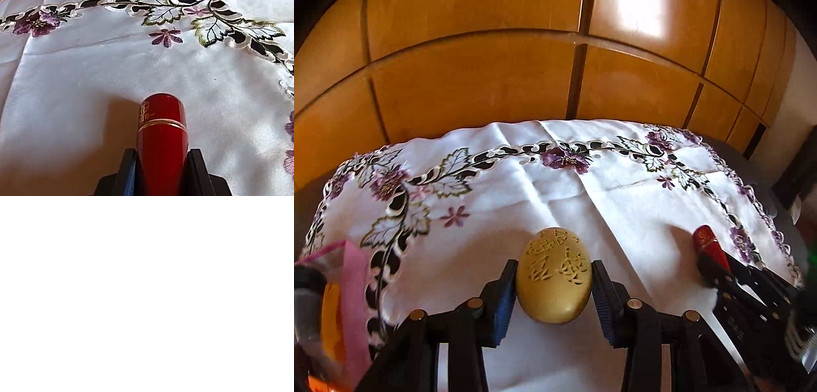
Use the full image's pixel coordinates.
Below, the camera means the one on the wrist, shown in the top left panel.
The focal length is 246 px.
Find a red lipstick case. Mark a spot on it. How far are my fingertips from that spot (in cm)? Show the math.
Where the fingertips would meet: at (164, 158), depth ~ 12.9 cm
Red lipstick case: at (163, 163), depth ~ 10.5 cm
Forward = object depth - fingertip depth = 10.5 - 12.9 = -2.4 cm
Right of the fingertips ~ -0.1 cm
Down from the fingertips ~ -0.4 cm
Total distance = sqrt(forward**2 + right**2 + down**2) = sqrt((-2.4)**2 + (-0.1)**2 + (-0.4)**2) = 2.4 cm
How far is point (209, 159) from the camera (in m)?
0.131
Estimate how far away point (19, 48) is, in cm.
20.3
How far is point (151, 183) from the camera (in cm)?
9.9
